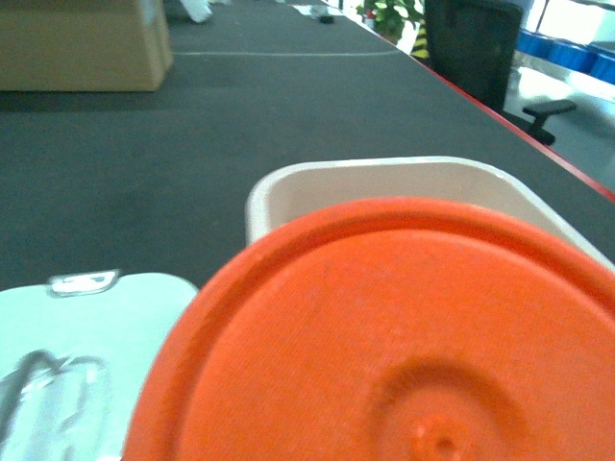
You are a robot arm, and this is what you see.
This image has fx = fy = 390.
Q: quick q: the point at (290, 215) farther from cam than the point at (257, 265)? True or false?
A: True.
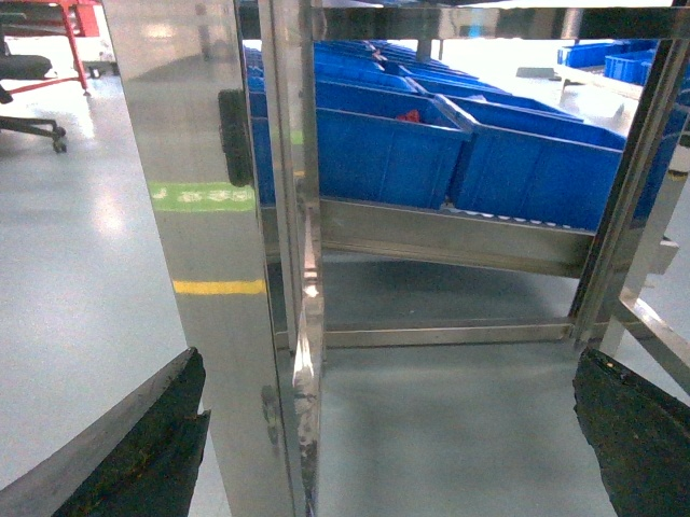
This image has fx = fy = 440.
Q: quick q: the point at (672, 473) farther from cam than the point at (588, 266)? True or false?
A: False.
